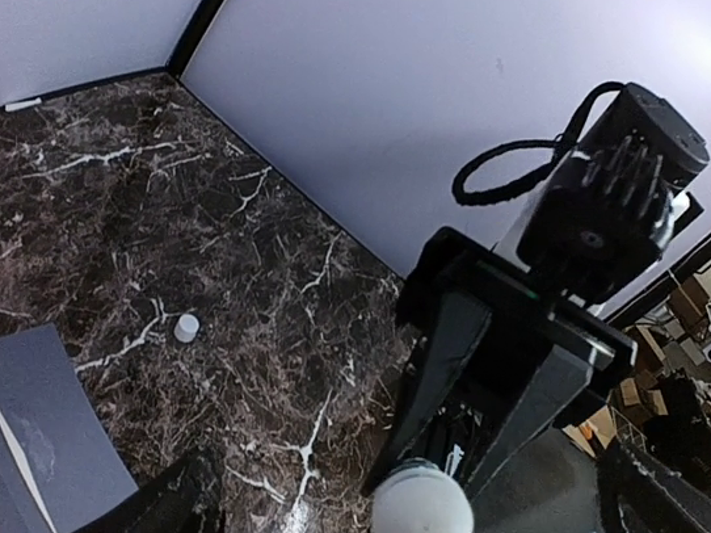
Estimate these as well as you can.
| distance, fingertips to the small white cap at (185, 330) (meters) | 0.417 |
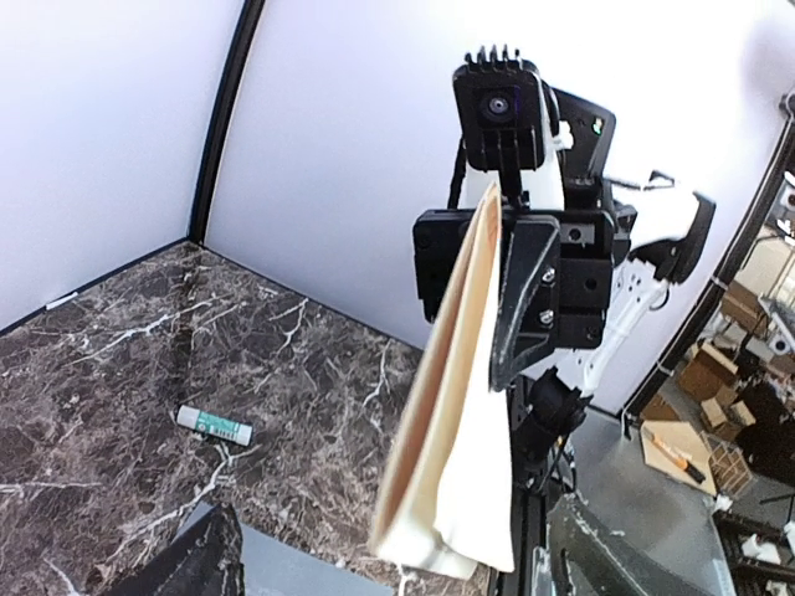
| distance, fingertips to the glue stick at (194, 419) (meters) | 0.428 |
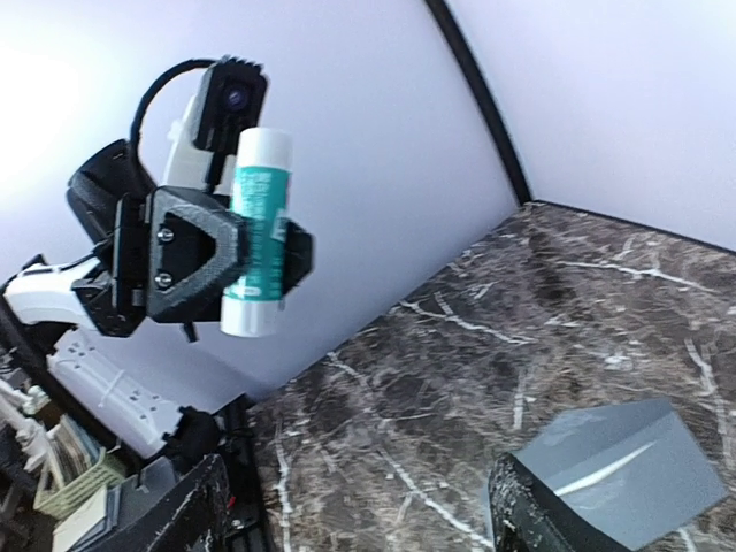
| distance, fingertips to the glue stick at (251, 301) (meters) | 0.077 |
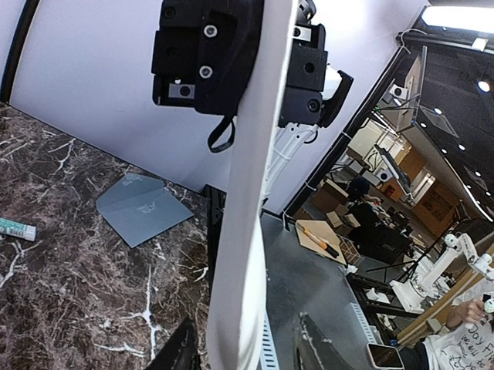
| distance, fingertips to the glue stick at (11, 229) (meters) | 0.404 |
